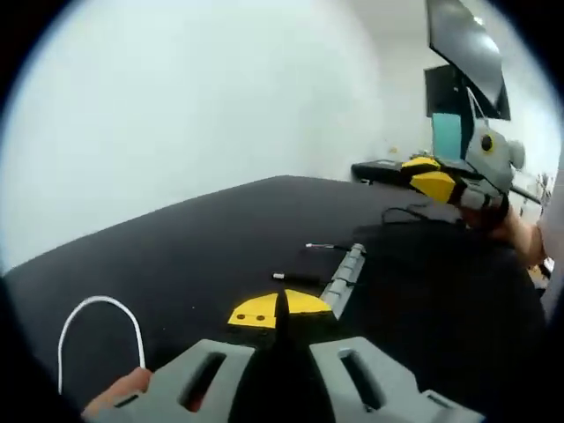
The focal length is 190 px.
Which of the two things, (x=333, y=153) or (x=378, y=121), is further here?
(x=378, y=121)

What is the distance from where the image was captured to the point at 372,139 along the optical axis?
4.462ft

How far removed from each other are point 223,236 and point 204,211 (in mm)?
130

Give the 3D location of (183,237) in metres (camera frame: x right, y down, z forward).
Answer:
(-0.144, 0.035, 0.233)

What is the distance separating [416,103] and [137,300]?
230.6 cm

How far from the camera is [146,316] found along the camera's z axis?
3.88 inches

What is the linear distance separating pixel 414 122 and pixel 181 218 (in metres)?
2.106

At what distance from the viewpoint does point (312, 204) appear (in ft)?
1.157

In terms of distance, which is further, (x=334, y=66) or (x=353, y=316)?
(x=334, y=66)

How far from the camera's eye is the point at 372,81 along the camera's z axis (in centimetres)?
122.6

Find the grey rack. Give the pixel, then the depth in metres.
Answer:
(345, 278), 0.139 metres

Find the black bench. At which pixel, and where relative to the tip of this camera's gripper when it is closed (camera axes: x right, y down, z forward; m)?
[176,238], offset (-0.152, -0.014, 0.105)

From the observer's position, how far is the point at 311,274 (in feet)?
0.526

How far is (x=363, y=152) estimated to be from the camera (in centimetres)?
126.4

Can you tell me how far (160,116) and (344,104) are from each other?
0.966 m

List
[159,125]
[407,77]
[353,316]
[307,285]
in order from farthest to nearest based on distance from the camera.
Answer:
1. [407,77]
2. [159,125]
3. [307,285]
4. [353,316]

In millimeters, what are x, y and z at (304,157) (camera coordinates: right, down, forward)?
(78, -232, 762)

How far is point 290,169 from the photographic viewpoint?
2.334 feet

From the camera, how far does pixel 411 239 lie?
8.07 inches
